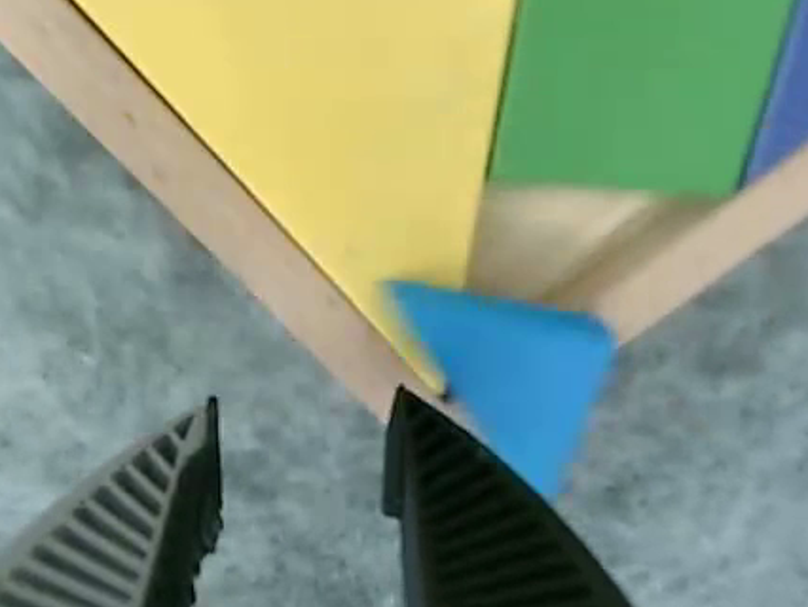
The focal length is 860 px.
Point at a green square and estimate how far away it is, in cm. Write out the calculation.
Pixel: (647, 46)
Endpoints: (517, 23), (777, 67)
Apparent span = √((777 − 517)² + (67 − 23)²) = 264 px
True span ≈ 3.1 cm
Distance from the camera = focal length × true span / apparent span = 860 × 3.1 / 264 = 10.1 cm
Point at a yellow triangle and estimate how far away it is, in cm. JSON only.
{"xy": [315, 67], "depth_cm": 10.3}
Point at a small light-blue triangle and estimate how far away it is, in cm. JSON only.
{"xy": [514, 378], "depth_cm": 11.7}
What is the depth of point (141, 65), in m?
0.10
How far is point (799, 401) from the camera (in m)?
0.13
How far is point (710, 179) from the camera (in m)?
0.11
